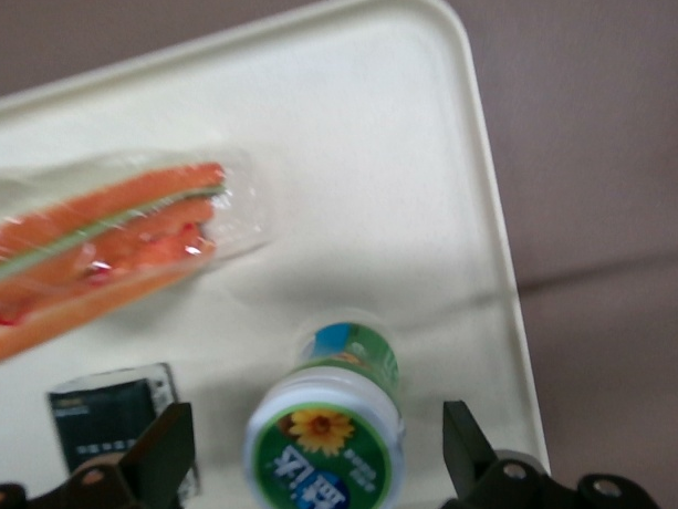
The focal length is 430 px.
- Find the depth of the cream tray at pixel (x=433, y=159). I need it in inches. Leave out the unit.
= 7.8
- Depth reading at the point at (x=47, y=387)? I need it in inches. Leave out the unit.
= 9.4
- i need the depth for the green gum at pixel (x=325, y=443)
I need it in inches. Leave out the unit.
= 5.4
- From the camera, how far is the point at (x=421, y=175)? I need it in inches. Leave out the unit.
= 7.8
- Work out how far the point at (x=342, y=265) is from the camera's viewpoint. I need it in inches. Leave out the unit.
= 8.2
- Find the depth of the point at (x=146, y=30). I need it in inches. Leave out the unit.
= 8.2
